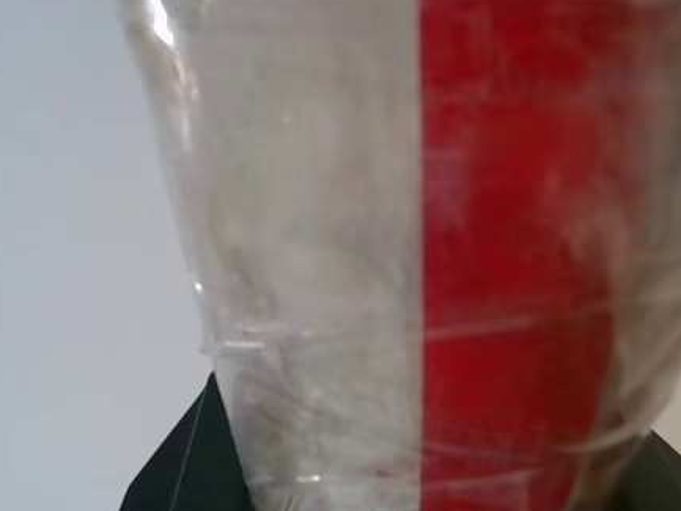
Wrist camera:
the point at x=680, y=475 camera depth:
7.2 cm.
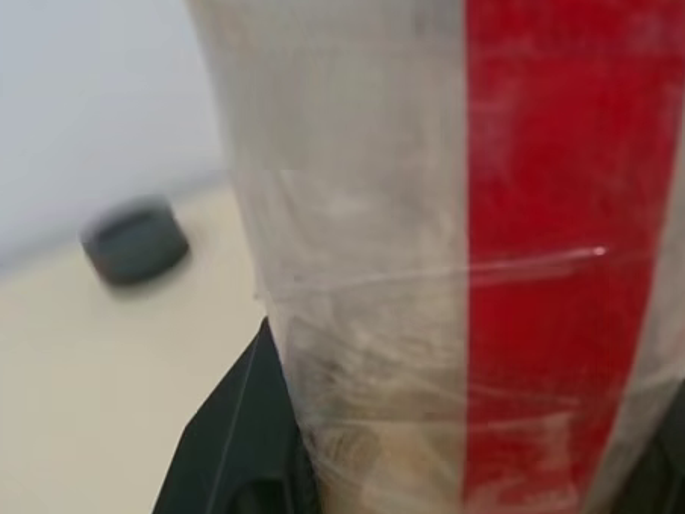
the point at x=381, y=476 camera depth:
6.4 cm.
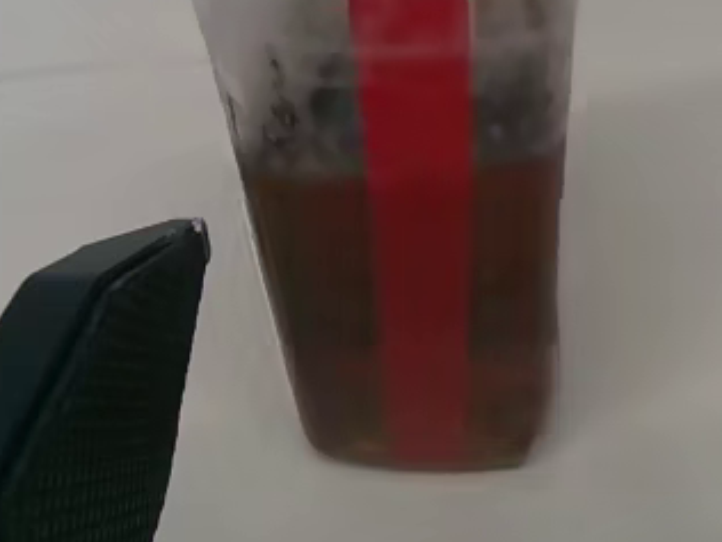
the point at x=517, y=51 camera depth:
10.6 cm.
